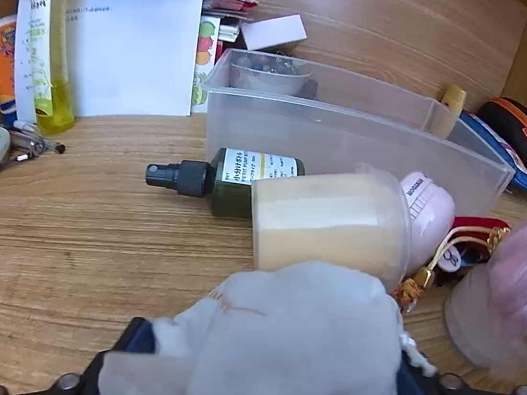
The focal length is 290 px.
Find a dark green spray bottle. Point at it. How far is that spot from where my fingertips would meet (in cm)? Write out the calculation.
Where the fingertips would meet: pixel (259, 317), depth ≈ 13.1 cm
Dark green spray bottle: pixel (222, 181), depth ≈ 15.6 cm
Forward = object depth − fingertip depth = 15.6 − 13.1 = 2.5 cm
Right of the fingertips ≈ -2.0 cm
Down from the fingertips ≈ -6.7 cm
Distance = √(forward² + right² + down²) = √(2.5² + (-2.0)² + (-6.7)²) = 7.4 cm
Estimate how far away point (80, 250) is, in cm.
14.7
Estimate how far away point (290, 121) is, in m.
0.169
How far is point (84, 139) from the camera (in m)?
0.230
